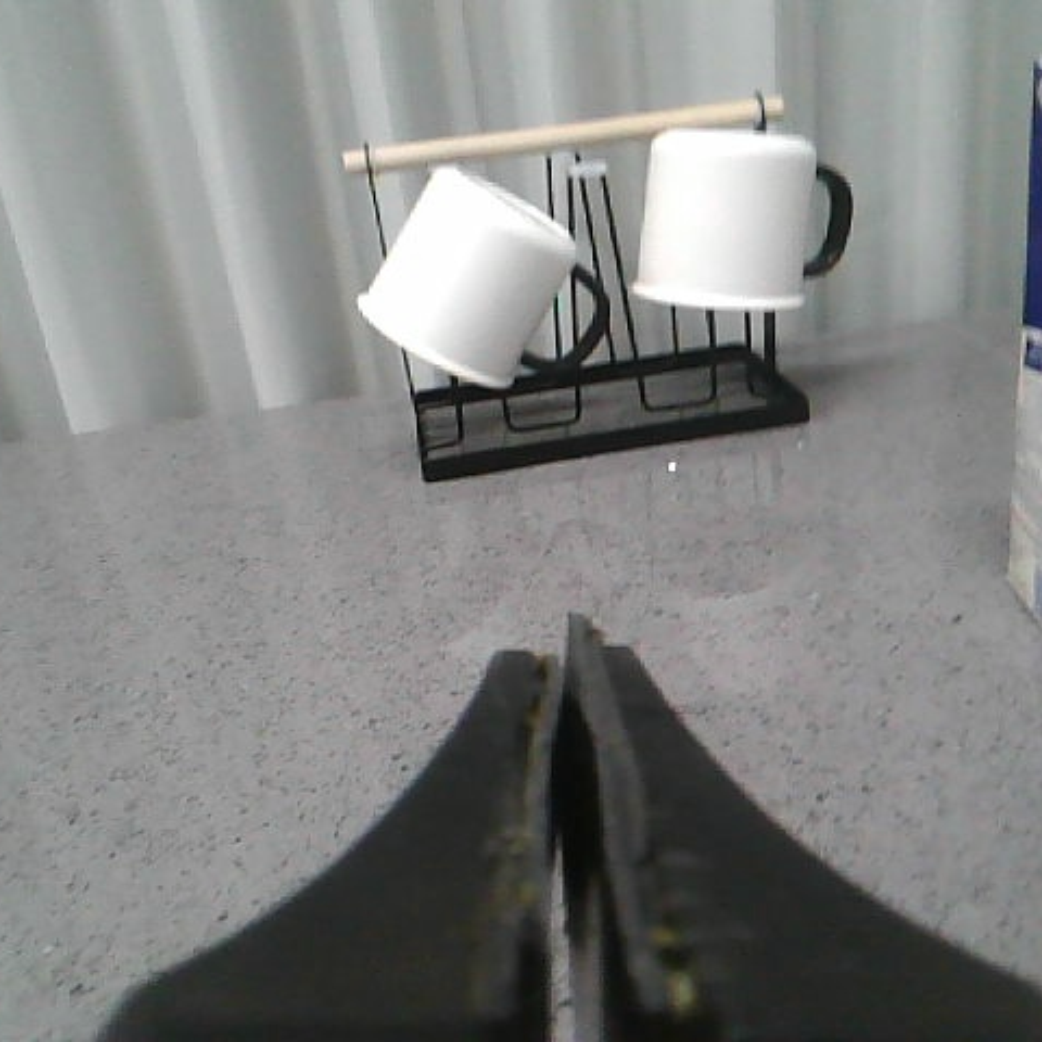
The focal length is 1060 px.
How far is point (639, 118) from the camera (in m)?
0.602
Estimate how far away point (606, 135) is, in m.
0.601
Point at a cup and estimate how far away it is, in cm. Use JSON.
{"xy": [474, 272], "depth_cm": 53.4}
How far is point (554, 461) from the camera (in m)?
0.616
